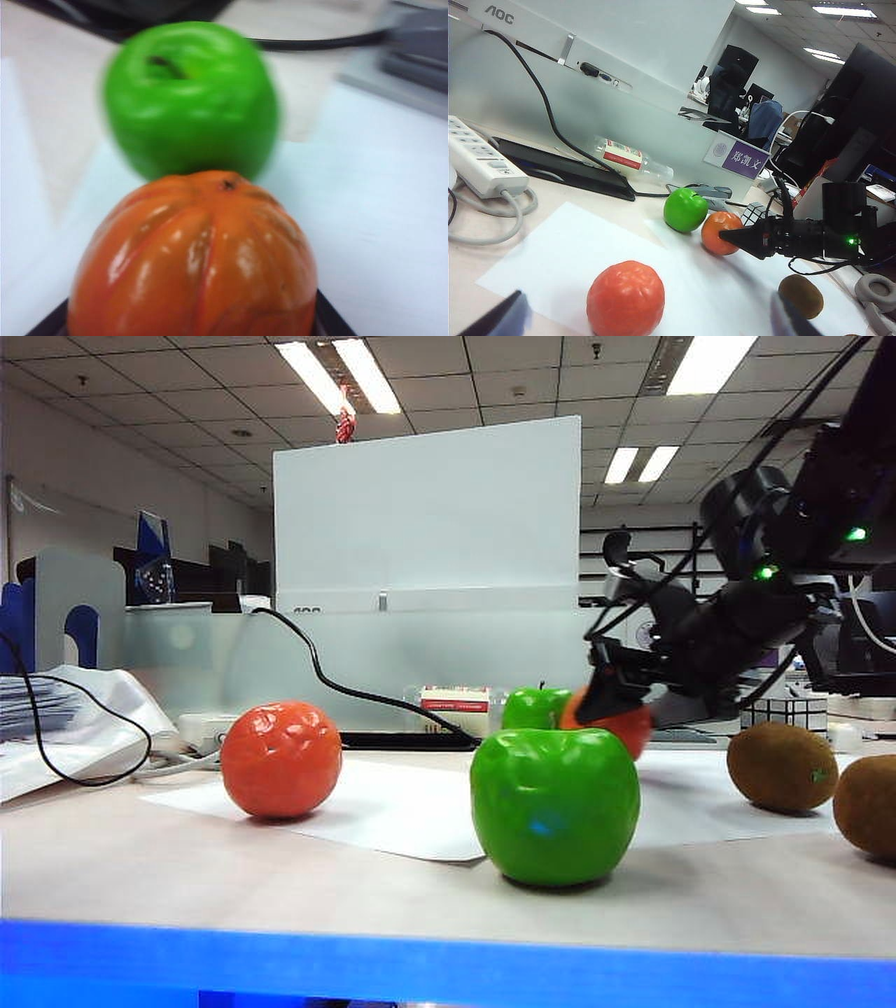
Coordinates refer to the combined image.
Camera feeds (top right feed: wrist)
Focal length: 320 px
<question>How far should I advance the hand so its fingertips are level with the power strip near (479,157)?</question>
<answer>~30.8 cm.</answer>
<question>Tell me which way, left or right, the TCP should go for the power strip near (479,157).</question>
<answer>Left.</answer>
